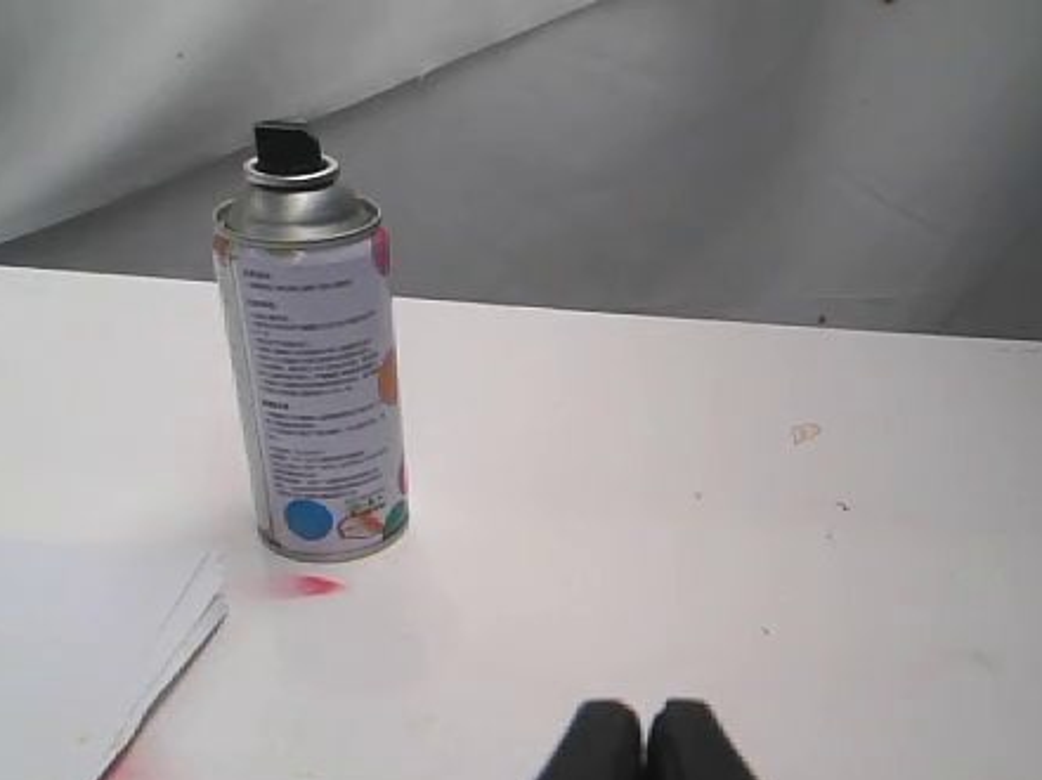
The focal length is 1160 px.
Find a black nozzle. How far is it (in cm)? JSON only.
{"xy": [289, 152], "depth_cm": 40.2}
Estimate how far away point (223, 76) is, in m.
0.88
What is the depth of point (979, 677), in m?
0.42
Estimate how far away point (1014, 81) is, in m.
0.87
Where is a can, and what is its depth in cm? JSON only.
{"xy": [301, 247], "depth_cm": 39.8}
